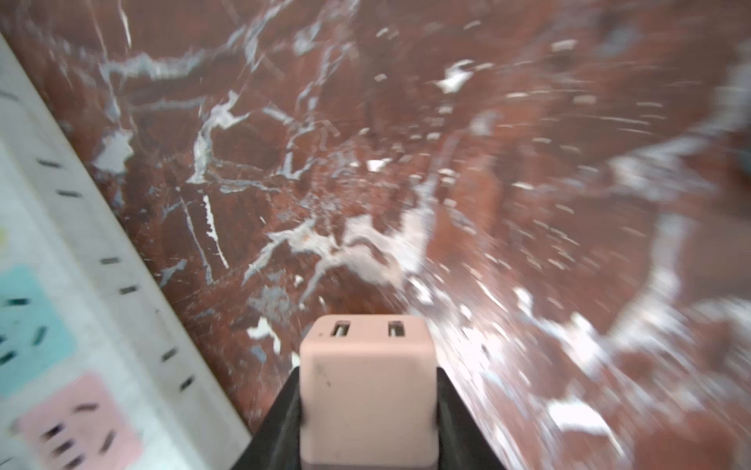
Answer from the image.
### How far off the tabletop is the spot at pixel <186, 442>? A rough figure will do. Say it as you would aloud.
Three centimetres.

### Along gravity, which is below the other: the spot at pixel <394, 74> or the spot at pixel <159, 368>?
The spot at pixel <394, 74>.

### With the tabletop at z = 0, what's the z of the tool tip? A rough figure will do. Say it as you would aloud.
Three centimetres.

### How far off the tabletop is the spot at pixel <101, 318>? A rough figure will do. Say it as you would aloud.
Three centimetres.

